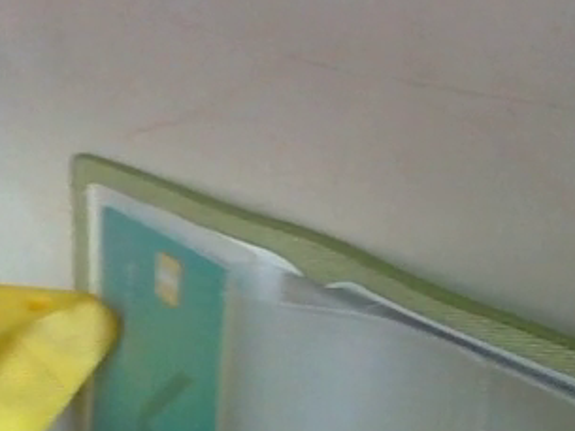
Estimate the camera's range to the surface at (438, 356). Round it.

Close to 0.12m.

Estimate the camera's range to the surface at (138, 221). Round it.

Close to 0.17m.

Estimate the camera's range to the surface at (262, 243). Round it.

Close to 0.15m.

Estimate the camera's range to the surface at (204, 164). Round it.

Close to 0.16m.

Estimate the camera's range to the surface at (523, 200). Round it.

Close to 0.11m.

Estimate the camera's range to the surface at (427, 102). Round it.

Close to 0.12m.

